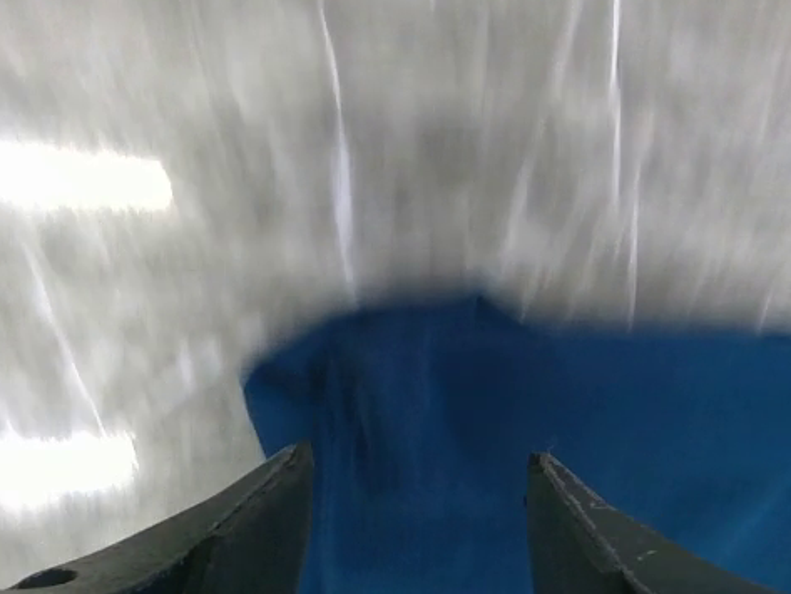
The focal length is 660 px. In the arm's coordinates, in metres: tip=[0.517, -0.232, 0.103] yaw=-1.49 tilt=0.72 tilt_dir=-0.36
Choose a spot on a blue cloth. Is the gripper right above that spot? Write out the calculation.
Blue cloth: at (750, 445)
Where the gripper would land: (346, 383)
Offset right in the image: about 0.149 m
Offset up in the image: about -0.027 m
Image right, in the arm's axes = (cos(yaw), sin(yaw)) = (cos(-1.49), sin(-1.49)) = (0.081, -0.997)
Image up, in the arm's axes = (-sin(yaw), cos(yaw)) = (0.997, 0.081)
Move = offset right * image right + offset up * image up = 0.149 * (0.081, -0.997) + (-0.027) * (0.997, 0.081) = (-0.015, -0.151) m
New position = tip + move = (0.517, -0.232) + (-0.015, -0.151) = (0.502, -0.383) m
Distance to move = sqrt((-0.015)^2 + (-0.151)^2) = 0.152 m
Lined up (within 0.02 m)? 0.152 >= 0.02, so no
